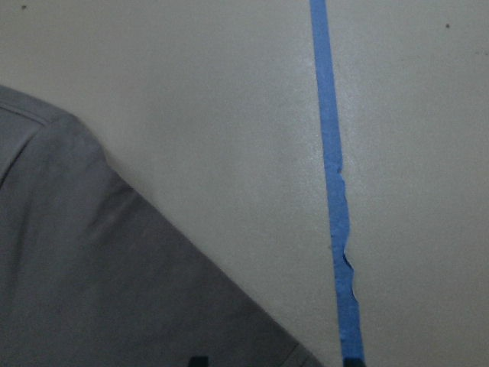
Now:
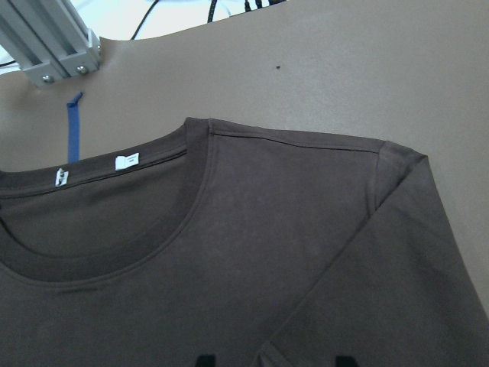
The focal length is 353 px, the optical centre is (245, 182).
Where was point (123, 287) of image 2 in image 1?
out of view
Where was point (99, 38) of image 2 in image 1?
out of view
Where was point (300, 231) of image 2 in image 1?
out of view
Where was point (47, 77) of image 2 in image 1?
out of view
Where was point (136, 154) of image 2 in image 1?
out of view
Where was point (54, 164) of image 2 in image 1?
out of view
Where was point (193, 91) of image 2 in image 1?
out of view
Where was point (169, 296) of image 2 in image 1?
out of view
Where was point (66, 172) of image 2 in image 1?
out of view
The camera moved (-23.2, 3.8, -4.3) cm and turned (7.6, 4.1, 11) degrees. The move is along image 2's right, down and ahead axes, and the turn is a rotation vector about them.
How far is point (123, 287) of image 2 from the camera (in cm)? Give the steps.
In image 1: out of view, so can't triangulate
Depth: about 24.1 cm
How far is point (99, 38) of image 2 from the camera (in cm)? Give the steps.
In image 1: out of view, so can't triangulate
Depth: about 35.1 cm
